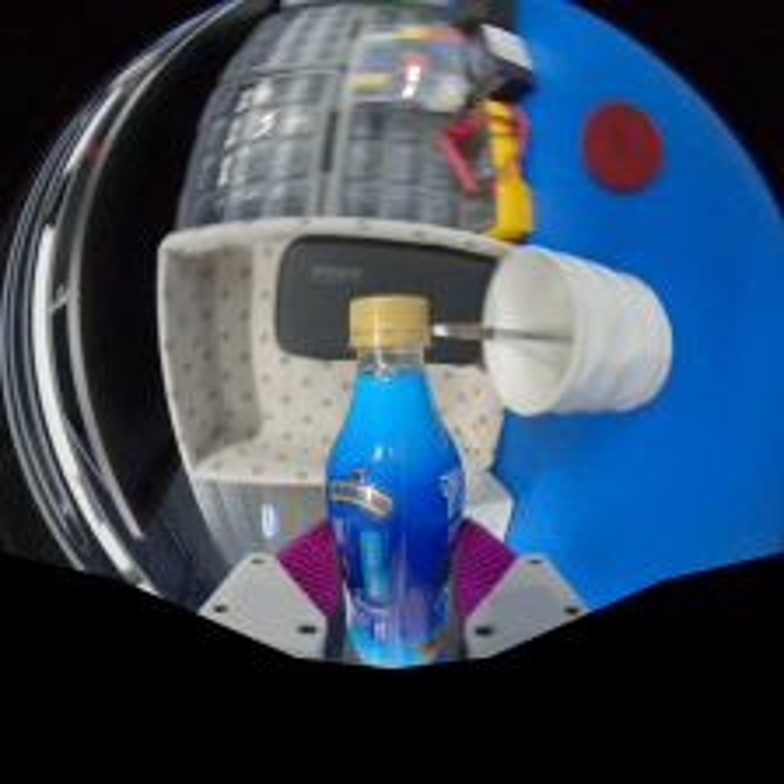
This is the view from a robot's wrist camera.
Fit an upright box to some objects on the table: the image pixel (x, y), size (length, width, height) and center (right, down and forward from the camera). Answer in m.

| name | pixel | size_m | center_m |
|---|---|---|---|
| white cup | [617, 351] | [0.082, 0.082, 0.095] | [0.111, -0.031, 0.142] |

